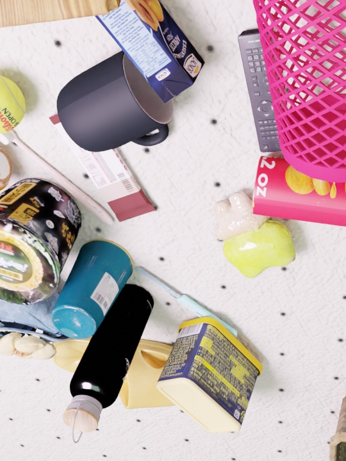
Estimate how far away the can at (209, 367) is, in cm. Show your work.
Opposite edges: (226, 328), (190, 416)
Physical span ≈ 13.6 cm
Span in pixels = √((226 − 190)² + (416 − 328)²) = 95 px
Focal length ≈ 590 px
Depth = focal length × physical span ÷ span in pixels = 590 × 13.6 ÷ 95 = 84.5 cm
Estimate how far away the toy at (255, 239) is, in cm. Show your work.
Opposite edges: (232, 193), (270, 267)
Physical span ≈ 10.3 cm
Span in pixels = √((270 − 232)² + (267 − 193)²) = 83 px
Depth = focal length × physical span ÷ span in pixels = 590 × 10.3 ÷ 83 = 73.2 cm
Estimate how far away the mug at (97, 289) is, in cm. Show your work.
Opposite edges: (115, 243), (68, 337)
Physical span ≈ 13.7 cm
Span in pixels = √((115 − 68)² + (337 − 243)²) = 105 px
Depth = focal length × physical span ÷ span in pixels = 590 × 13.7 ÷ 105 = 77.0 cm
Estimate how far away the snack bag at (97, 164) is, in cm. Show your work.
Opposite edges: (56, 113), (126, 219)
Physical span ≈ 15.4 cm
Span in pixels = √((126 − 56)² + (219 − 113)²) = 127 px
Depth = focal length × physical span ÷ span in pixels = 590 × 15.4 ÷ 127 = 71.5 cm
